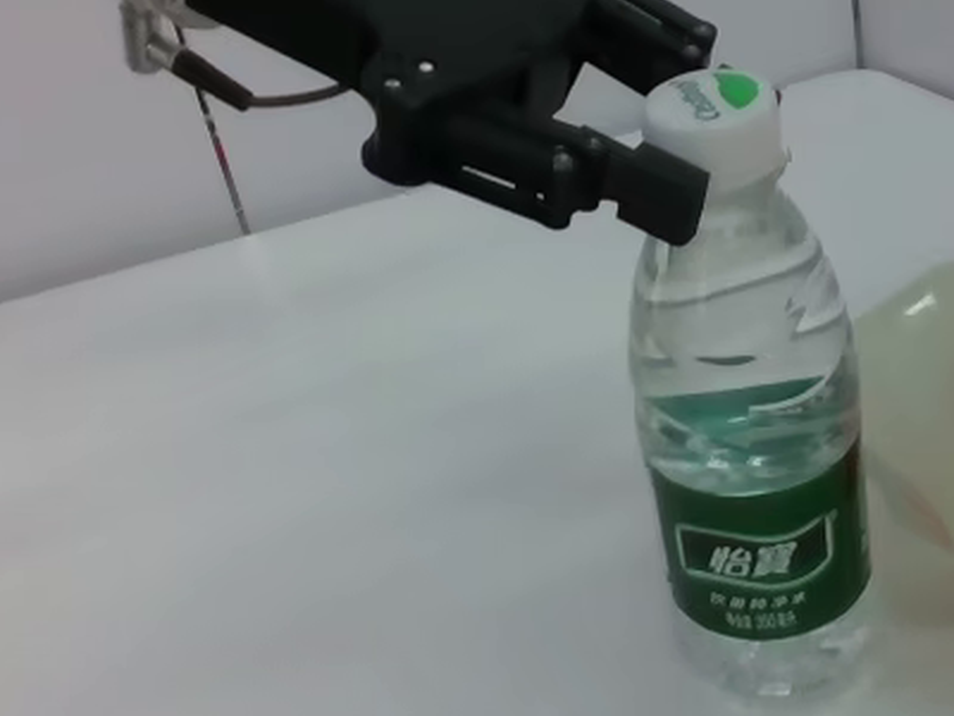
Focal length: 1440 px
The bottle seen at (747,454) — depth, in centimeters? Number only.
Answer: 37.6
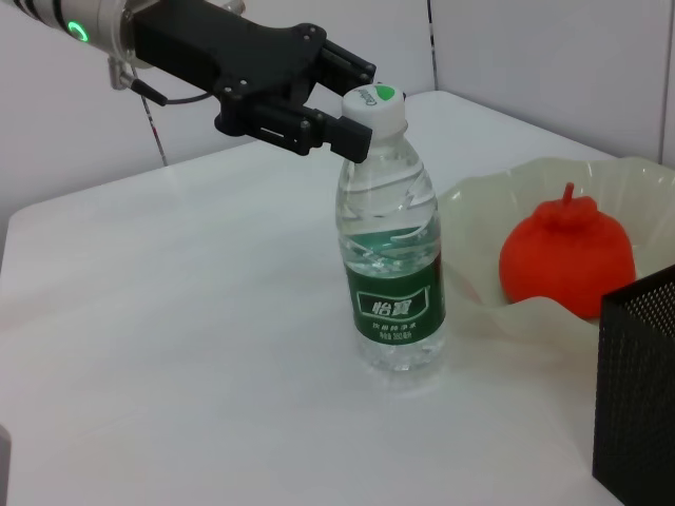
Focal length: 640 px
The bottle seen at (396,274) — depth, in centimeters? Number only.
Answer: 38.0
